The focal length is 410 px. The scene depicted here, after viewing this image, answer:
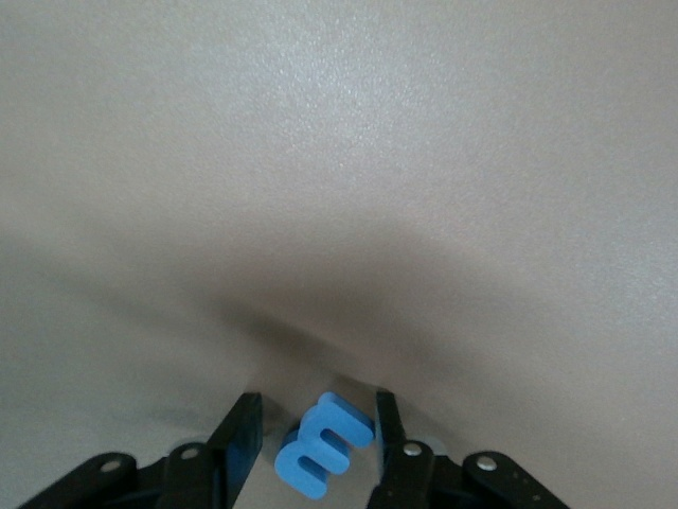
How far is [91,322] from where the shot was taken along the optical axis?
146 mm

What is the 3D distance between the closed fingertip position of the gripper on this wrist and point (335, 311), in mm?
48

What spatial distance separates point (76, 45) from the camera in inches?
5.11

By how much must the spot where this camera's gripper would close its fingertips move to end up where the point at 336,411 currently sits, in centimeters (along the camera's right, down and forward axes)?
(0.8, -0.8, -2.0)

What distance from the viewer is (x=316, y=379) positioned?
150 mm

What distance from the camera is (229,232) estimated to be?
14.1cm

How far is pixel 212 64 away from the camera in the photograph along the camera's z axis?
0.131 meters

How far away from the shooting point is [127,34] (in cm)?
12.9

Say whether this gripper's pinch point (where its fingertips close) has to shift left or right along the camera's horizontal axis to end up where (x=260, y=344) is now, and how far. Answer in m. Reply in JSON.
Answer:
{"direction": "left", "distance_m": 0.019}

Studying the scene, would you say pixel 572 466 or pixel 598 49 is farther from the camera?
pixel 572 466

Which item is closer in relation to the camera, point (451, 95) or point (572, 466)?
point (451, 95)

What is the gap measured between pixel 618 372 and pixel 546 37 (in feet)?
0.398

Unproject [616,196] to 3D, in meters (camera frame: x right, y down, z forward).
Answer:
(0.094, -0.021, 0.140)

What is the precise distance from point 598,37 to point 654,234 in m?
0.069

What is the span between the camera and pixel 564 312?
0.483 ft

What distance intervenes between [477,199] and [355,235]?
4.3 cm

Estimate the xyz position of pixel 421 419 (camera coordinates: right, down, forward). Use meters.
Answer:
(0.030, 0.060, 0.154)

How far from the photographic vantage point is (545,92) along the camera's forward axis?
134 mm

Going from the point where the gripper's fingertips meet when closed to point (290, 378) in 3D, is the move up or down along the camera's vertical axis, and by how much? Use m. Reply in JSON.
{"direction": "up", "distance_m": 0.019}

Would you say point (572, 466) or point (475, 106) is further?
point (572, 466)

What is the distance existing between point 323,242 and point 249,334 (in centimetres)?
4.3

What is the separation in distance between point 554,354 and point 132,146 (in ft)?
0.541

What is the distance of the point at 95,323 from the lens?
0.479ft

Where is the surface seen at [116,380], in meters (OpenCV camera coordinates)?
(-0.083, 0.045, 0.150)

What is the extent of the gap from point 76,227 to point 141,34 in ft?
0.221
